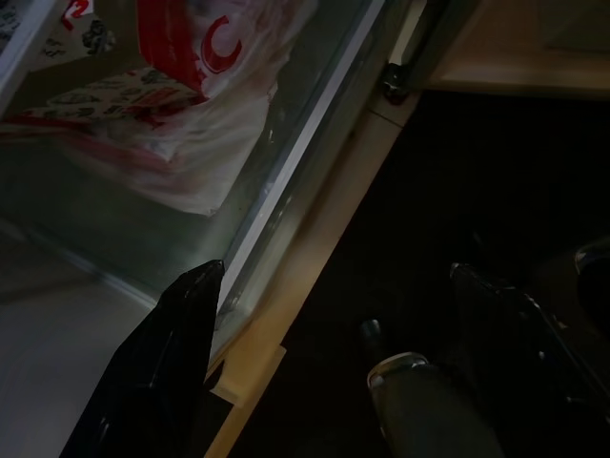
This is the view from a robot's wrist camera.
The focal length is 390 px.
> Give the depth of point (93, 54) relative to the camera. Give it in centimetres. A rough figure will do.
around 22 cm
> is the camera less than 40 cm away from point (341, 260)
no
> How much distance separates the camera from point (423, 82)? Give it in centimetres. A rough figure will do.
around 64 cm
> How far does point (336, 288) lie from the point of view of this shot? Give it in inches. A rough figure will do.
around 27 in
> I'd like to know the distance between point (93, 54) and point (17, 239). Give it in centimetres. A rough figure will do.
around 28 cm
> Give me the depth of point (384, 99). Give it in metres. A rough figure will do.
around 0.71 m
